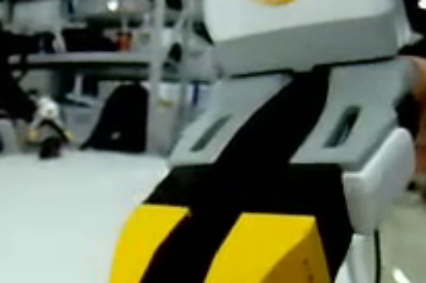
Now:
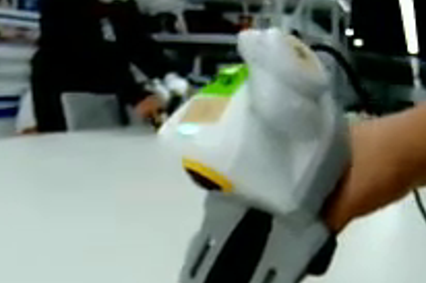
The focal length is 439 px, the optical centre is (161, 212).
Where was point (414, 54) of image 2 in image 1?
hidden
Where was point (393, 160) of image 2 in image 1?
moved
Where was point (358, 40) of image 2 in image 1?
hidden
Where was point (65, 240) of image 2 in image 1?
out of view
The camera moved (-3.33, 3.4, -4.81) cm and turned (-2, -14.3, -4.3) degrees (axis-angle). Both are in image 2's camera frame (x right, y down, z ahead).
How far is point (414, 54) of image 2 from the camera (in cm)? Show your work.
In image 1: hidden, so can't triangulate
Estimated depth: about 413.3 cm
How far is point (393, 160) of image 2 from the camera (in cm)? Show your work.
In image 1: it moved, so can't triangulate
Estimated depth: about 21.3 cm
